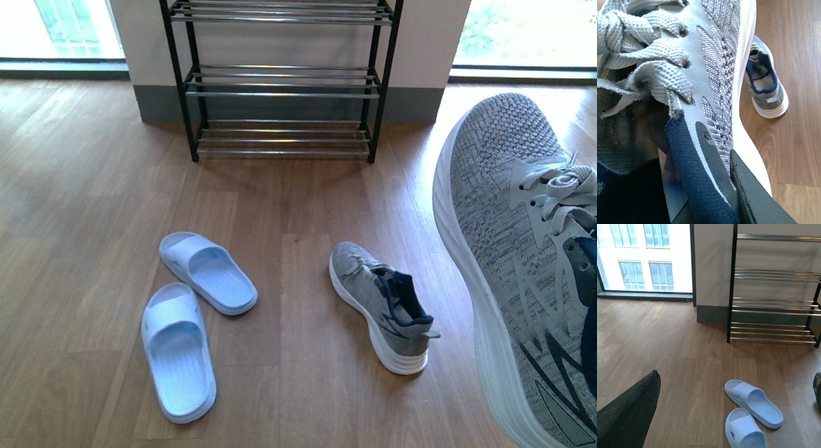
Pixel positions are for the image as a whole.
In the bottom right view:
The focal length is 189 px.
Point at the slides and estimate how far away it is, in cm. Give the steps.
Location: (754, 402)
Edges: (728, 381), (782, 422)
Apparent size = √((782 − 728)² + (422 − 381)²) = 68 px
True size ≈ 23.9 cm
Distance = focal length × true size / apparent size = 189 × 23.9 / 68 = 66.4 cm
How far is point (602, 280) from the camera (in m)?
1.66
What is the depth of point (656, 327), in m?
1.17
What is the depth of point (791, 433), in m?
0.61
